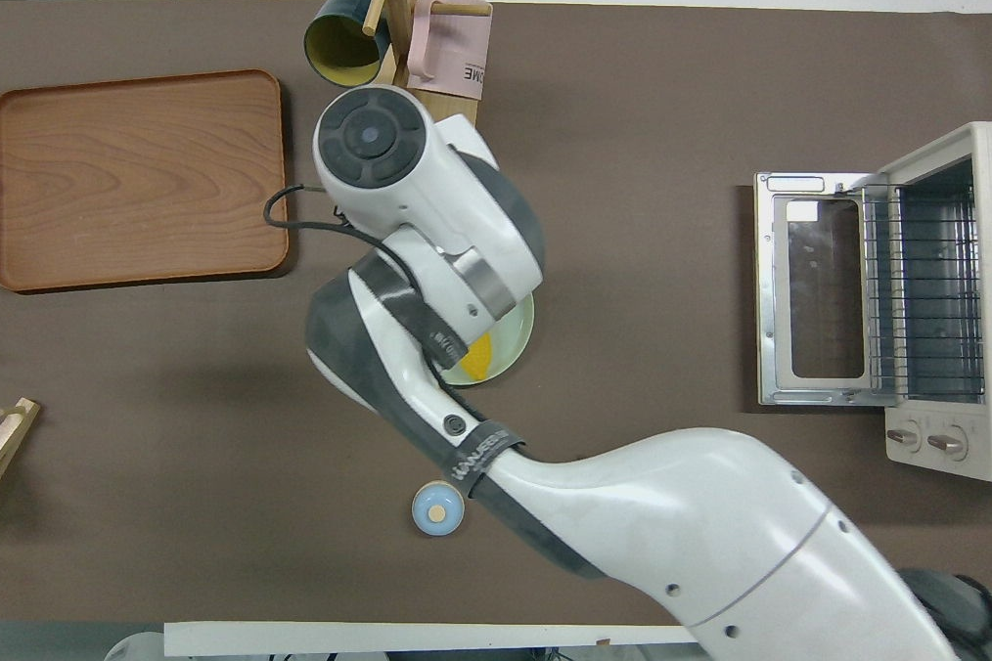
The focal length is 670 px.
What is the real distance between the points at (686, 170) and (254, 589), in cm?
76.2
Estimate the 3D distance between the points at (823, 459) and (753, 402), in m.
0.112
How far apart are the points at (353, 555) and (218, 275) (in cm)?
39.1
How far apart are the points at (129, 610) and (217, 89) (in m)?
0.664
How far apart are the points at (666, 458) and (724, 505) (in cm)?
3.7
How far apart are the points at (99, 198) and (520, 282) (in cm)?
66.1
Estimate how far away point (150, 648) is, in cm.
88.5
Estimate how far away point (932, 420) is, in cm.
73.4
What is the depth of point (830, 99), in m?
0.881
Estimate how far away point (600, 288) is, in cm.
85.3
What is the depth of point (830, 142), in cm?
87.7
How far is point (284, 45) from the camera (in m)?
0.883
